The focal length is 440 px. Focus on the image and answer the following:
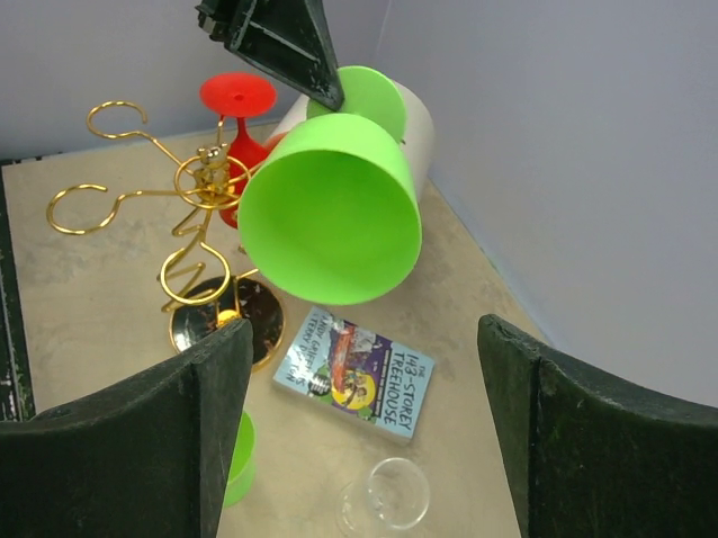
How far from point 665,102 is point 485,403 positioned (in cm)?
44.8

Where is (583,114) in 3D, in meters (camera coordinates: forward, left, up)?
(0.590, -0.304, 0.209)

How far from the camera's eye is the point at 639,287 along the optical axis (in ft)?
1.912

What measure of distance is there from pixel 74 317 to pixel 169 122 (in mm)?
423

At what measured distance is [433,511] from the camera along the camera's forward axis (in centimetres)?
55.0

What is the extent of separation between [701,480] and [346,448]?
563 mm

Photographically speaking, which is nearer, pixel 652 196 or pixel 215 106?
pixel 215 106

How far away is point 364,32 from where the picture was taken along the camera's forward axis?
891 mm

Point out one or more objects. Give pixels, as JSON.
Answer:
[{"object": "white cylinder", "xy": [410, 111]}]

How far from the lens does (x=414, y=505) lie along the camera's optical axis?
0.397 metres

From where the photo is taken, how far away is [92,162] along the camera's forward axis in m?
0.757

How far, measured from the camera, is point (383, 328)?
26.94 inches

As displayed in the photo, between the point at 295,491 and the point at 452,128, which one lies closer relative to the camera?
the point at 295,491

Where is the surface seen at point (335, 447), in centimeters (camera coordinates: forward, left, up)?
(57.2, 3.0, -23.3)

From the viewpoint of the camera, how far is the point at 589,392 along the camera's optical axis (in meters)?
0.080

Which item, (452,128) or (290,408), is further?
(452,128)

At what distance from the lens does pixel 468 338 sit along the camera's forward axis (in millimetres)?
702

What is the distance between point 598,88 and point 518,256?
11.42 inches
